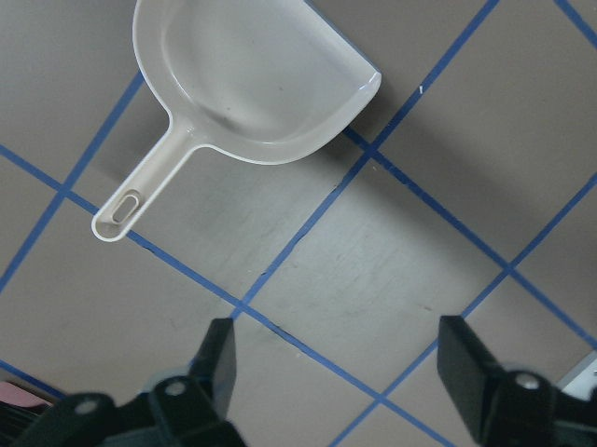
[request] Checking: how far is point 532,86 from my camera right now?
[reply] 477 mm
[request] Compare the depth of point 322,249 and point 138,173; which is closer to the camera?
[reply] point 138,173
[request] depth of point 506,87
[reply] 475 mm
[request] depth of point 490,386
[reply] 106 mm
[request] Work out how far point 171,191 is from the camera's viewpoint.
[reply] 480 mm
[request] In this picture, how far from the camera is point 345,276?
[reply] 529 mm
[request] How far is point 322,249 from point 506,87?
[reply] 271 mm
